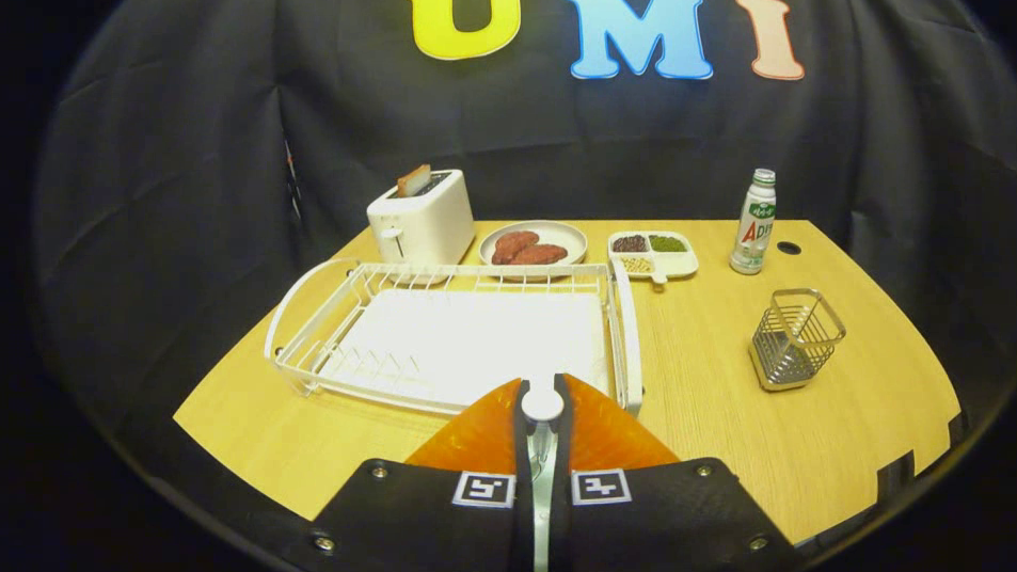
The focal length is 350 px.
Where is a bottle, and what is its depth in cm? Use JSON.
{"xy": [756, 223], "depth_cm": 47.9}
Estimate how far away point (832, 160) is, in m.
0.74
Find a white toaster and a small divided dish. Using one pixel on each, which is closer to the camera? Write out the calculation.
White toaster: at (420, 220), depth ≈ 51.7 cm
Small divided dish: at (654, 256), depth ≈ 58.1 cm
Compare the depths: 51.7 < 58.1
Answer: white toaster
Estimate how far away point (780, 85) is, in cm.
68.3
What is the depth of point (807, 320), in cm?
32.9
